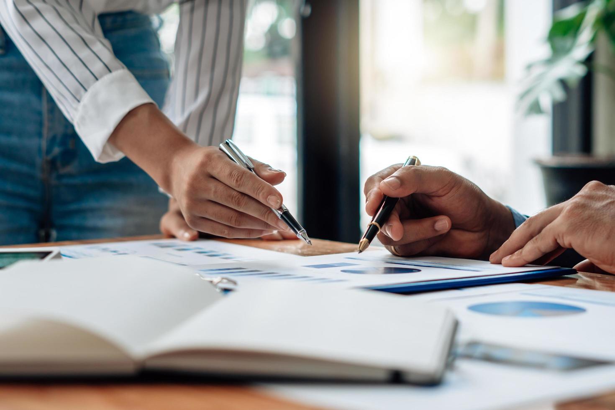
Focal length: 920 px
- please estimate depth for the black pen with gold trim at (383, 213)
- I'd estimate 0.835 m.
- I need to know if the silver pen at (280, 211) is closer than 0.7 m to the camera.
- nope
